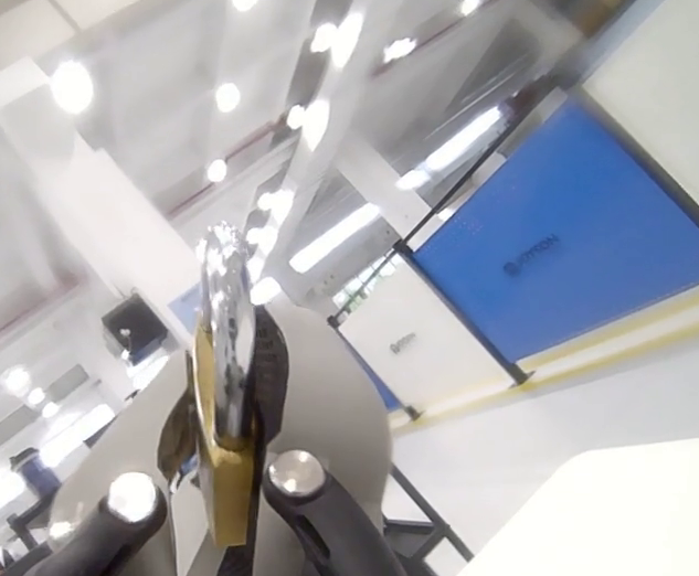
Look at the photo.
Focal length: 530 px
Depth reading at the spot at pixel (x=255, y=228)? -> around 581 centimetres
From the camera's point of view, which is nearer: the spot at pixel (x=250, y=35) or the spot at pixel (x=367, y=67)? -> the spot at pixel (x=250, y=35)
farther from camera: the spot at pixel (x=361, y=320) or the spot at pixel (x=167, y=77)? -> the spot at pixel (x=361, y=320)
